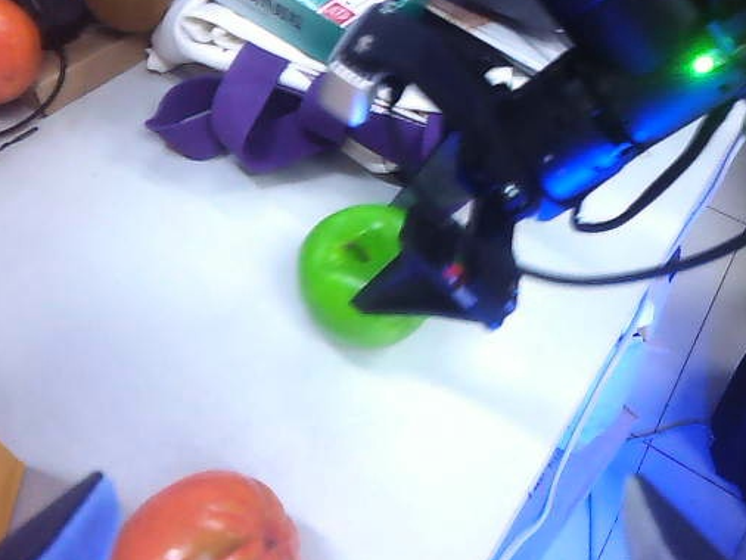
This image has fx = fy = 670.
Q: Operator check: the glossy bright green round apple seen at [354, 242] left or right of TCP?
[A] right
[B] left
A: B
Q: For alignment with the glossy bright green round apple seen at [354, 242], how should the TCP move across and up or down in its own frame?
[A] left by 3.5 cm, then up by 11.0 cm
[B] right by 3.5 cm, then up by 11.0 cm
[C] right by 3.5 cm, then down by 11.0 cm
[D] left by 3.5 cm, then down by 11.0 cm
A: D
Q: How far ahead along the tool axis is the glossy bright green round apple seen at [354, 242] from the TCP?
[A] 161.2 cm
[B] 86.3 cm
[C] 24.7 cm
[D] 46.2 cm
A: C
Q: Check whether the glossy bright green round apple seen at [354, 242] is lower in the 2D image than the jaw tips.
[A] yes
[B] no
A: B
